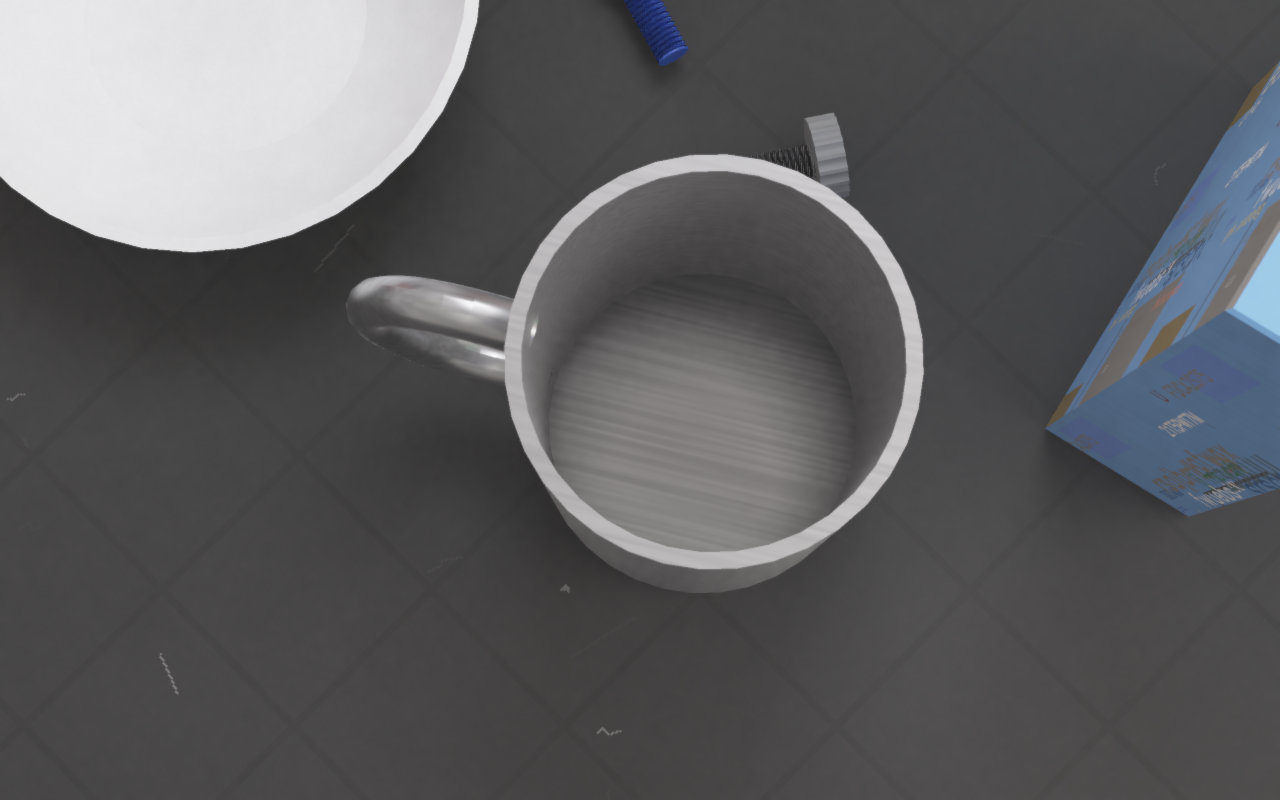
Input: Depth order question: does the mug at pixel [689, 365] come after point [641, 178] going away from the camera?
Output: yes
Input: In the actual world, point [641, 178] is how far from the mug at pixel [689, 365]?
Output: approx. 11 centimetres
Input: Determine whether point [1257, 440] or point [289, 647] is closer to the camera.
Output: point [1257, 440]
Input: Range to point [598, 217]?
Output: approx. 41 centimetres
Input: Checking: how far is point [1219, 434] from my camera right now?
Output: approx. 42 centimetres
Input: Point [627, 388] from point [1181, 495], distance?
Output: approx. 12 centimetres
Input: What is the distance between the camera and point [627, 388]?
Output: approx. 51 centimetres
